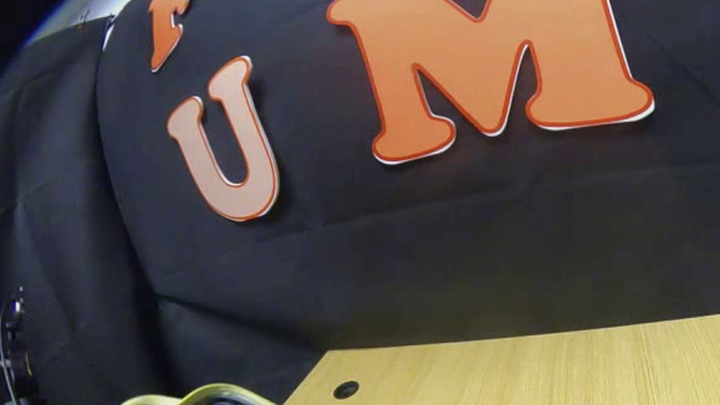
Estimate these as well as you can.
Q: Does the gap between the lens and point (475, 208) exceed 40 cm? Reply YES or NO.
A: YES
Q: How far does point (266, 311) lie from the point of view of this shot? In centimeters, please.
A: 77.3 cm
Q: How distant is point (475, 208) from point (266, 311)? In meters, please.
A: 0.491 m
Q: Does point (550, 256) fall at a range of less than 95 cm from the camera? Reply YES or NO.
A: YES
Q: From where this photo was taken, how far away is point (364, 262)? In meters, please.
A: 0.628 m
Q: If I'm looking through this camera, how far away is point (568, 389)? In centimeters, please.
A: 42.2 cm
